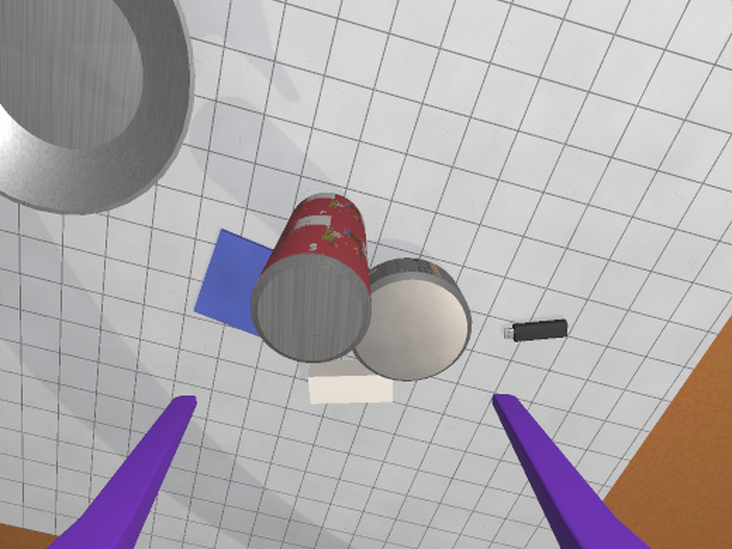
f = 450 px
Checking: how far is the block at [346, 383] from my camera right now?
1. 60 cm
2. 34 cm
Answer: 2.
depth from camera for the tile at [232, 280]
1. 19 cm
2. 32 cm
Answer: 2.
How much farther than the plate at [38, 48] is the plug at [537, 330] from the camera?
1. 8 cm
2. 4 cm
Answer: 1.
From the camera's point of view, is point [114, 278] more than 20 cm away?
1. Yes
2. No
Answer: 1.
